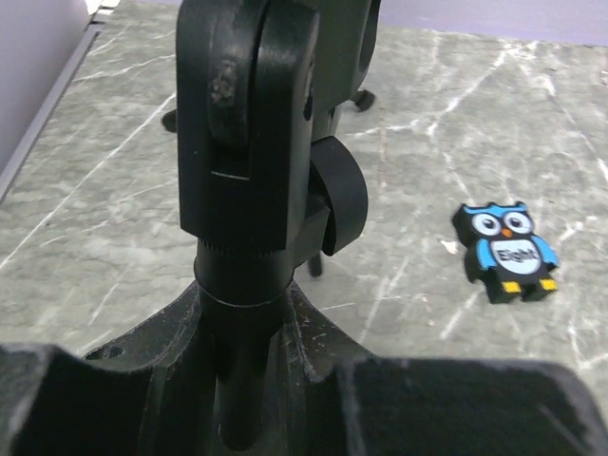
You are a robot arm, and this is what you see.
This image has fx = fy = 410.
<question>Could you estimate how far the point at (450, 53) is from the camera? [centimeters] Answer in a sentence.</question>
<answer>The point at (450, 53) sits 42.8 centimeters from the camera.</answer>
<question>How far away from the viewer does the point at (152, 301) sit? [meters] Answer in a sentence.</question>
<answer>Looking through the camera, the point at (152, 301) is about 0.253 meters away.</answer>
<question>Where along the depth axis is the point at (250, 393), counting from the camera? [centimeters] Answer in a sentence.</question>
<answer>The estimated depth of the point at (250, 393) from the camera is 11.7 centimeters.</answer>
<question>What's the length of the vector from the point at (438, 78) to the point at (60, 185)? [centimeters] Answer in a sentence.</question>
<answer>The 3D distance between the point at (438, 78) and the point at (60, 185) comes to 34.9 centimeters.</answer>
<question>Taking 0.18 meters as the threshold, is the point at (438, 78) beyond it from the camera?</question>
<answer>Yes.</answer>
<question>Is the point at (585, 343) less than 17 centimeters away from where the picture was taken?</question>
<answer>No.</answer>
